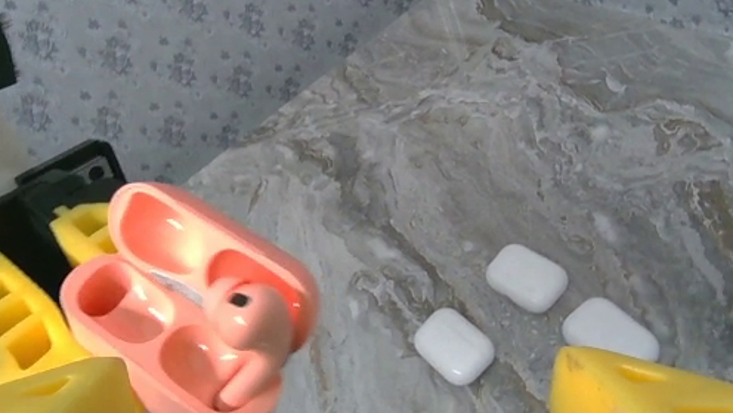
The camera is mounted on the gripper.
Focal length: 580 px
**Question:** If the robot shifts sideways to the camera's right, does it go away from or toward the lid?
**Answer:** away from

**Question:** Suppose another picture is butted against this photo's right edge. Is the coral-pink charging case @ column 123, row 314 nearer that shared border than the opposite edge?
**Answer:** no

